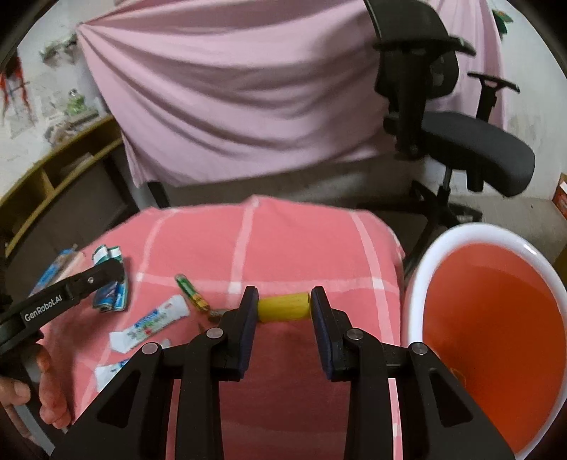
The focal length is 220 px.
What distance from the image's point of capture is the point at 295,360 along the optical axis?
0.112m

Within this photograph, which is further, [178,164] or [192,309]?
[178,164]

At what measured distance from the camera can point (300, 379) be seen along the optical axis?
0.334 feet

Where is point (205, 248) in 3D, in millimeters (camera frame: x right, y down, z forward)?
(-68, 11, 187)

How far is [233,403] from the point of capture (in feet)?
0.305

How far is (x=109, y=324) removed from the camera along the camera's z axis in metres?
0.140

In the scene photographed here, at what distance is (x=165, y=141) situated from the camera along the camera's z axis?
2.535ft

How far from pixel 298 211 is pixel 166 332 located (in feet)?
0.509

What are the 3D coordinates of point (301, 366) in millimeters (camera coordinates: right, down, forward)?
(11, 75, 108)

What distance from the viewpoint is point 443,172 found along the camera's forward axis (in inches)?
32.68

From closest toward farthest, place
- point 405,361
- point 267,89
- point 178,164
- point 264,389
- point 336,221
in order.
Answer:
point 405,361 → point 264,389 → point 336,221 → point 267,89 → point 178,164

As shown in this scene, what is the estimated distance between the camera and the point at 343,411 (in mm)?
84

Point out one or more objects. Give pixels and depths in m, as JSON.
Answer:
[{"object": "short yellow cylinder", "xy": [283, 308], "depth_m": 0.117}, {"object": "black office chair", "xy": [443, 124], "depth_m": 0.379}, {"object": "green battery", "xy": [189, 288], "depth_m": 0.157}, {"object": "pink draped sheet", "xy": [248, 88], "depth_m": 0.653}]

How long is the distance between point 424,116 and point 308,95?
426 millimetres

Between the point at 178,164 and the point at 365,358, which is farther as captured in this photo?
the point at 178,164

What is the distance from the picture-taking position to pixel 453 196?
0.879 m

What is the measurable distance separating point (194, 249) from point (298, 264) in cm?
9.6

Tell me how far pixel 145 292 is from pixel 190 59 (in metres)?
0.834
